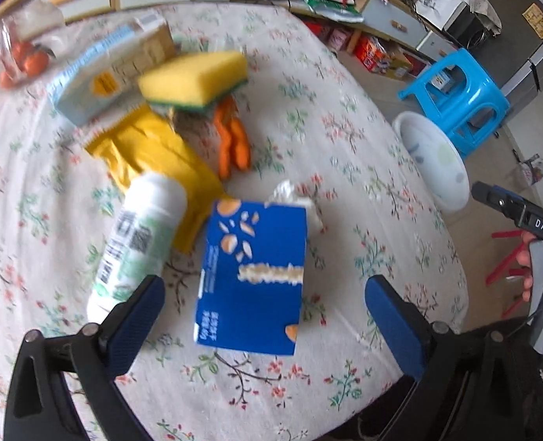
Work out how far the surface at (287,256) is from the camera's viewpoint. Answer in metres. 0.136
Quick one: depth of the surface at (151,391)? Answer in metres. 0.113
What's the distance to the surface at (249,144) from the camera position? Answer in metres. 0.201
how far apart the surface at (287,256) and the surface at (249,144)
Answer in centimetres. 11.1
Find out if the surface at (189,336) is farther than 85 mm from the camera yep
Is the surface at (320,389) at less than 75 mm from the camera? nope
